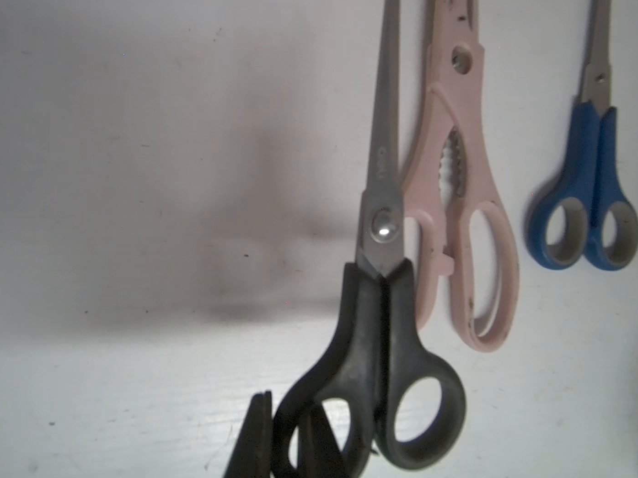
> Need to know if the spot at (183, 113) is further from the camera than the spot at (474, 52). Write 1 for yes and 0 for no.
0
